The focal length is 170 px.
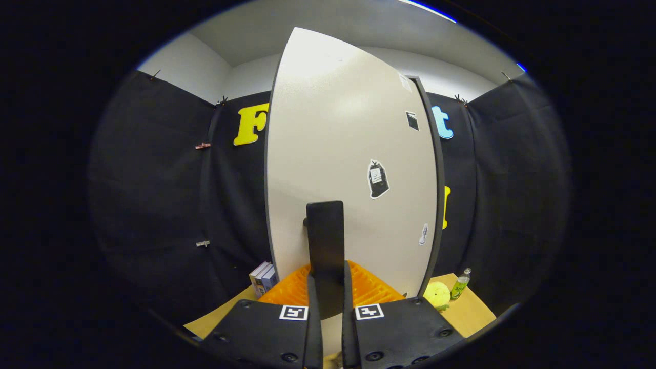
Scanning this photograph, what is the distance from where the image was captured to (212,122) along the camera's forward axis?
2.818ft

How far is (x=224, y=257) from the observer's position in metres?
0.79

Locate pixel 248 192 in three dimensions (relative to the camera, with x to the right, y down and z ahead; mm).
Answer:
(-455, 8, 848)

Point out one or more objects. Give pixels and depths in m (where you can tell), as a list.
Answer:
- wooden tabletop (474,312)
- yellow round soft toy (436,294): 0.493 m
- shoe cabinet door (353,154)
- black upright handle (325,230)
- small green bottle (460,284)

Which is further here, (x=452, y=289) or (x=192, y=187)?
(x=192, y=187)

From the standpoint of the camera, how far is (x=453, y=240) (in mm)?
844

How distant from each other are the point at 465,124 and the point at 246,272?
5.824 ft

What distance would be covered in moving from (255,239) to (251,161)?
492 mm

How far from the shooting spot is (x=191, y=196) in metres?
0.72

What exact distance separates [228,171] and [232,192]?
0.473 feet

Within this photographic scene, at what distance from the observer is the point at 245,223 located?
32.02 inches

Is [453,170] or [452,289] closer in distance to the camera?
[452,289]

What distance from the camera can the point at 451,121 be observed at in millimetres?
804

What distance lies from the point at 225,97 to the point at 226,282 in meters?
1.56

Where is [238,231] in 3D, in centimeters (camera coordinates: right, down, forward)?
(-51.4, 26.0, 81.1)

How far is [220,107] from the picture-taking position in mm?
872

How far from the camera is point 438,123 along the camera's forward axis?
2.690 ft
